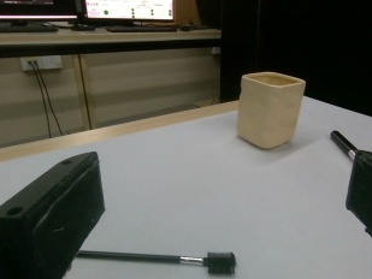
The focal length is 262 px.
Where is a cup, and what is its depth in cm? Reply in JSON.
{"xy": [271, 108], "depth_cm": 39.3}
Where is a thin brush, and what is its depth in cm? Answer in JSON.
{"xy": [156, 257], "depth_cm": 23.6}
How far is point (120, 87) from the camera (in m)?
1.573
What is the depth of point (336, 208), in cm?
30.9
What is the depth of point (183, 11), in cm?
203.7
